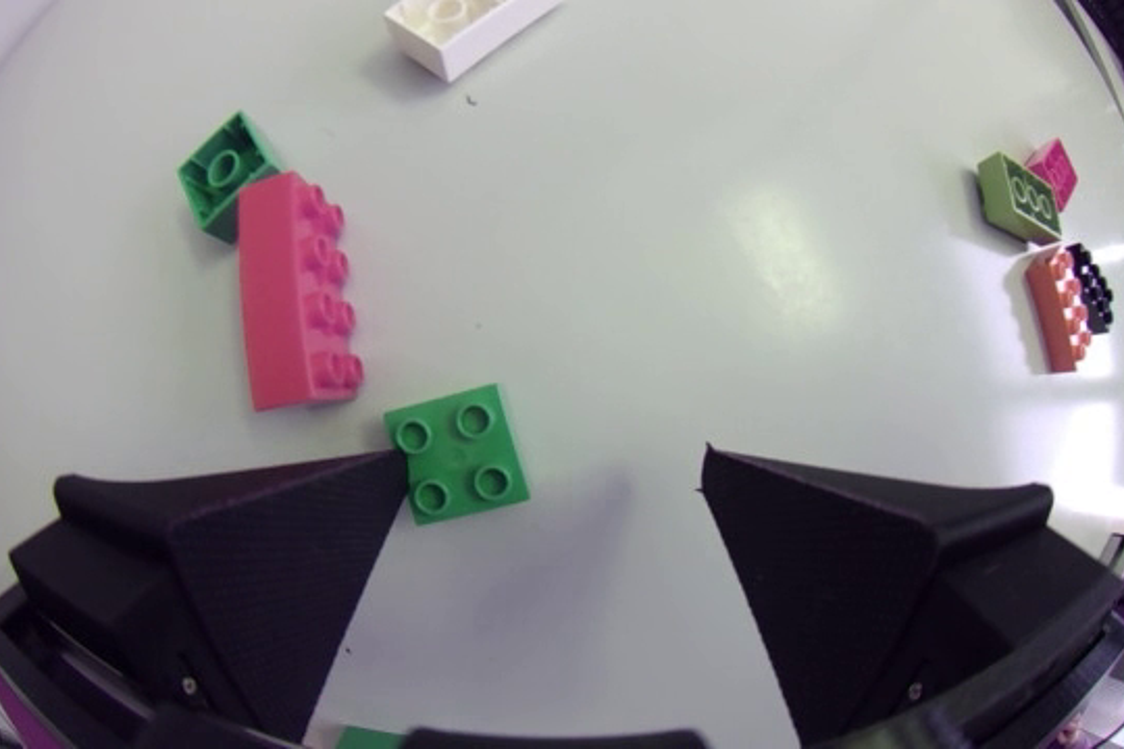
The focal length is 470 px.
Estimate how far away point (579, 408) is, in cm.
13.6
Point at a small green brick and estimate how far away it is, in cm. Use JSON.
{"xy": [452, 452], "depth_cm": 11.4}
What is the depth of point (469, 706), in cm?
12.5
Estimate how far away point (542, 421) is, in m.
0.14
